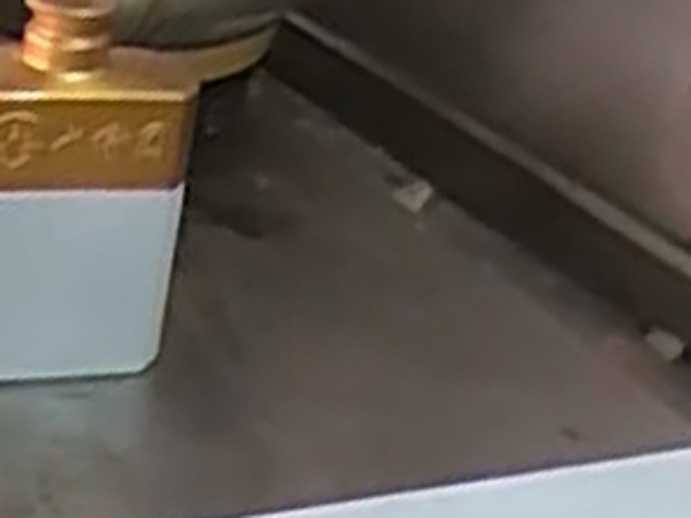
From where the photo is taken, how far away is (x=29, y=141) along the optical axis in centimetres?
59.4

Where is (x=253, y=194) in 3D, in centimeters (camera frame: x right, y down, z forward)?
(-4.8, -3.3, 83.1)

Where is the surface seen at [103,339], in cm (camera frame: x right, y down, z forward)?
(-9.8, 3.3, 65.1)

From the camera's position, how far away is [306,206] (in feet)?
2.79

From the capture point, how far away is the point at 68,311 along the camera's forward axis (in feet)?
2.11

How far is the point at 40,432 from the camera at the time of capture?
63.0 centimetres

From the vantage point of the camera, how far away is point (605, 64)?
2.843 ft

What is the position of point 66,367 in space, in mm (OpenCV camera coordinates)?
(-115, 46, 660)

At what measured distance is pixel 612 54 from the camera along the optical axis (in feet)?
2.83

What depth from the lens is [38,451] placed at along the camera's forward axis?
0.62 metres

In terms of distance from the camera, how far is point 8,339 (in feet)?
2.12

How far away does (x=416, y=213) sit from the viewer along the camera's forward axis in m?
0.89
